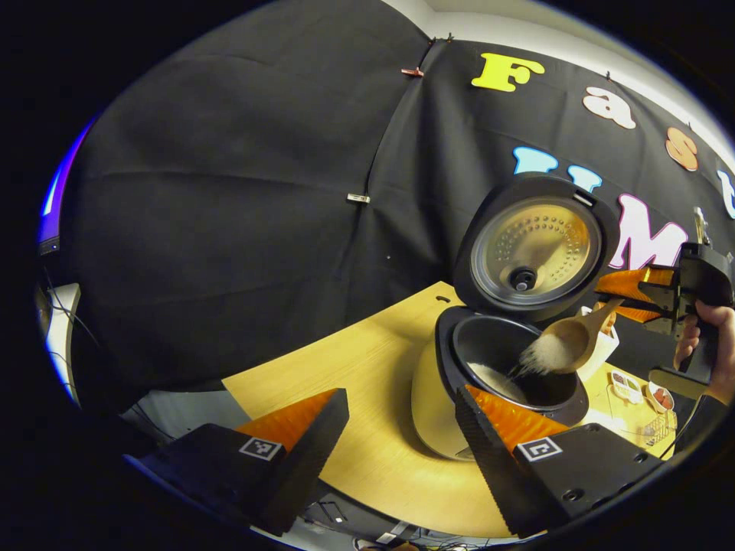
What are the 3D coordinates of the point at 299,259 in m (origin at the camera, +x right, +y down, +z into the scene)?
(-0.237, -0.065, 0.827)

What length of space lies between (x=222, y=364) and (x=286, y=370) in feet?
1.827

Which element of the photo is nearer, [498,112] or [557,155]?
[557,155]

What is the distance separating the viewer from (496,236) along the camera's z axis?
11.48 inches

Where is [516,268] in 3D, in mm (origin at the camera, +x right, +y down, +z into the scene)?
(219, -14, 314)

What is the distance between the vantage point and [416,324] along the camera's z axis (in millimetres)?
563

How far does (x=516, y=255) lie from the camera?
304 mm

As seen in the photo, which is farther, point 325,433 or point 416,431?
point 416,431

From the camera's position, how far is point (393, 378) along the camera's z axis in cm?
38.1

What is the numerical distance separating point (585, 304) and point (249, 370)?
950 mm

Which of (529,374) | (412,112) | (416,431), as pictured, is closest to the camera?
(416,431)

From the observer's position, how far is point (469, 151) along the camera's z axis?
29.02 inches

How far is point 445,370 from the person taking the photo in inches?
9.02

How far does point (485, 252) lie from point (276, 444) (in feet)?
1.097

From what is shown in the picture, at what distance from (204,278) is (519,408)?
733 mm

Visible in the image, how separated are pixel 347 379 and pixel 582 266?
425 millimetres

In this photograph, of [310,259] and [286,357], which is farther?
[310,259]

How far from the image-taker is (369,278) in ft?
3.331

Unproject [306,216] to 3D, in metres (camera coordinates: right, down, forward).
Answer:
(-0.206, -0.221, 0.772)

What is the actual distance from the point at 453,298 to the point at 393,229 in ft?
1.285

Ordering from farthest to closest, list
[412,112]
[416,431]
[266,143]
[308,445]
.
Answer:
[412,112] > [266,143] > [416,431] > [308,445]

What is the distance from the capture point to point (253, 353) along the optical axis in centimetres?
80.0

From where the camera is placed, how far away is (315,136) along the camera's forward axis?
63.5 cm
